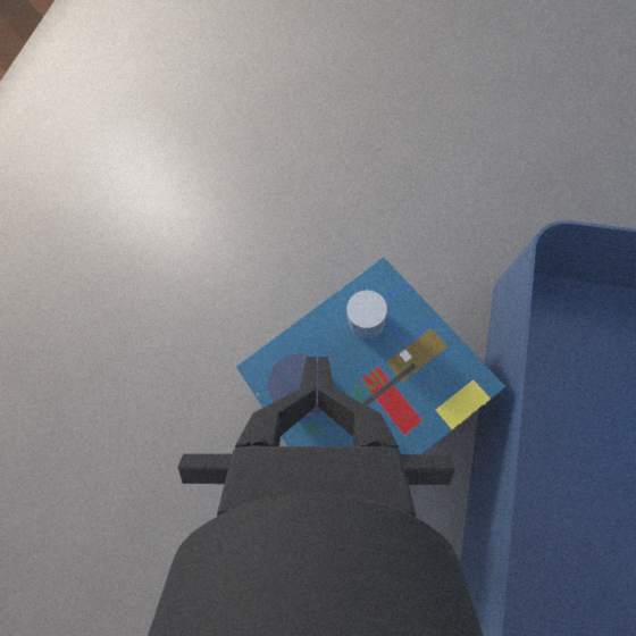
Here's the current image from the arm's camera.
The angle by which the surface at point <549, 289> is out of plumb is 90°.
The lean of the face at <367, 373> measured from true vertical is 90°.
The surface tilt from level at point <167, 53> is 0°.
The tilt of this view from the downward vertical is 19°.
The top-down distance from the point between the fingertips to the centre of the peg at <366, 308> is 42 millimeters.
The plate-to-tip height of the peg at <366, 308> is 24 millimeters.
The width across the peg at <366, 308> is 22 millimeters.
